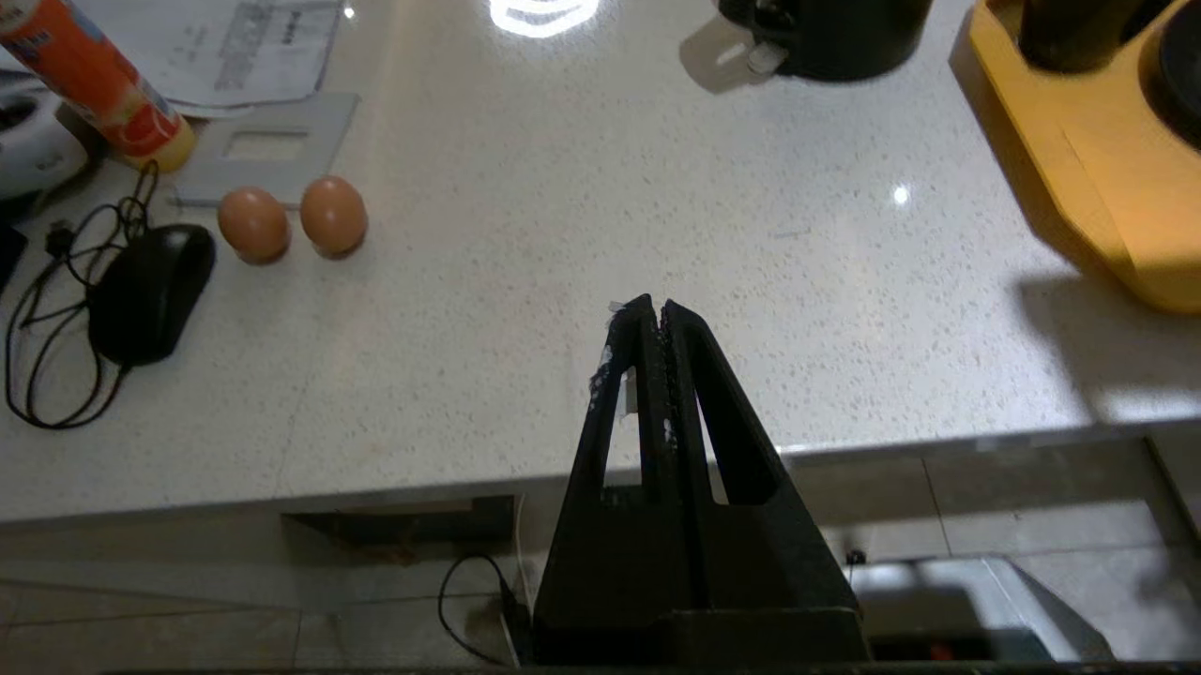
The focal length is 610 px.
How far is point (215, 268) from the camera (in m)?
0.476
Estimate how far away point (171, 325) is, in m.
0.436
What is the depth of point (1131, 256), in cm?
37.5
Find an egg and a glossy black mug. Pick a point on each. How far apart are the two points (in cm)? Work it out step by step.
Egg: at (331, 202), depth: about 43.8 cm
Glossy black mug: at (848, 38), depth: about 44.8 cm
Gap in the image plane: about 39.9 cm
Depth gap = 44.8 - 43.8 = 1.0 cm
Straight-line distance = sqrt(gap in the image plane^2 + depth gap^2) = sqrt(39.9^2 + 1.0^2) = 39.9 cm
